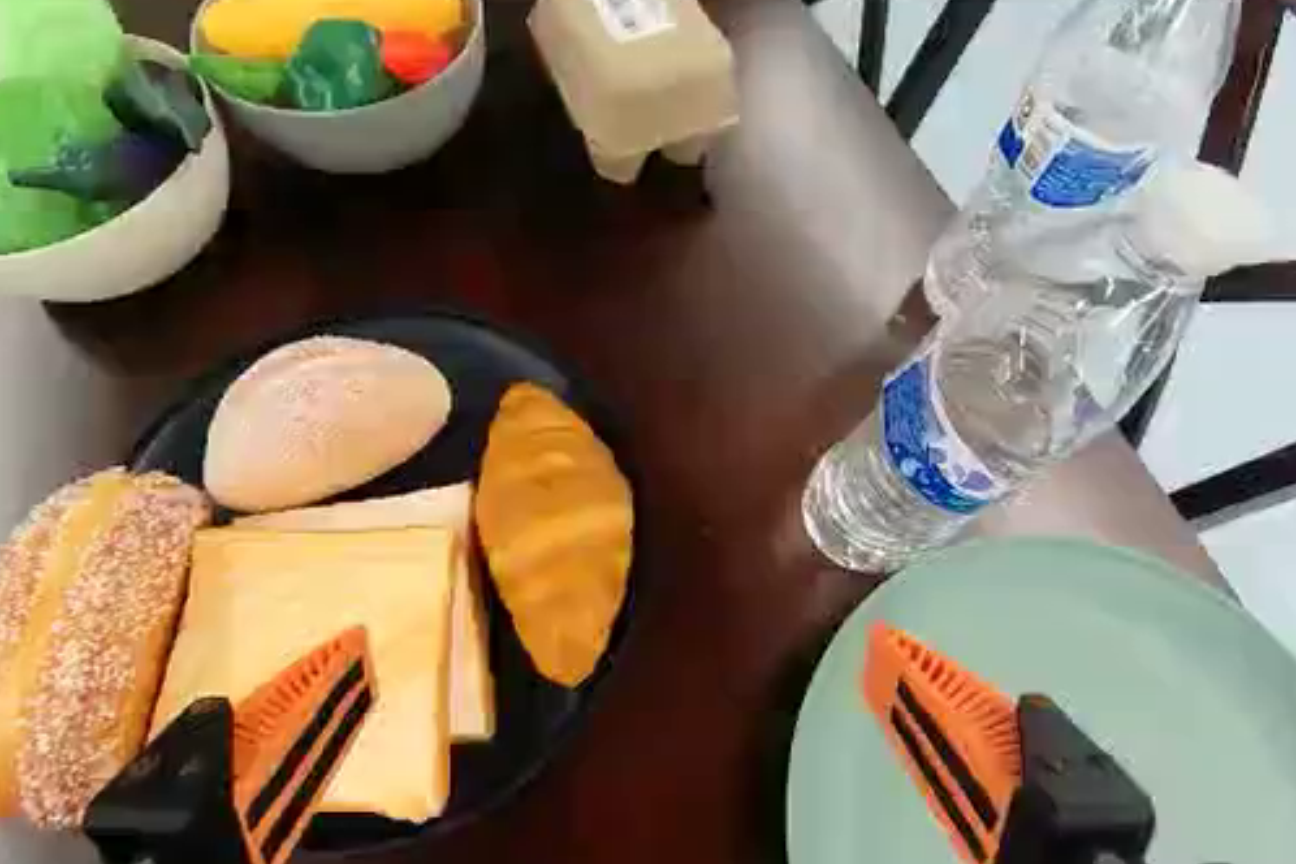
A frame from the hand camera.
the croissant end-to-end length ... 12.8 cm.
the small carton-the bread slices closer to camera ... The bread slices.
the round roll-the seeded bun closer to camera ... The seeded bun.
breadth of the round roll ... 6.6 cm.
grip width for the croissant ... 6.6 cm.
